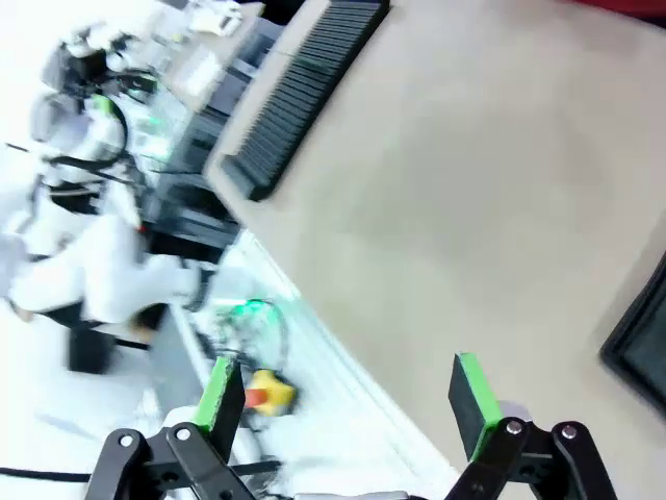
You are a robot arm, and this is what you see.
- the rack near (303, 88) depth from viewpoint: 677 mm
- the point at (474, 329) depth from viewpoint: 391 mm
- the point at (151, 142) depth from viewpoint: 1781 mm
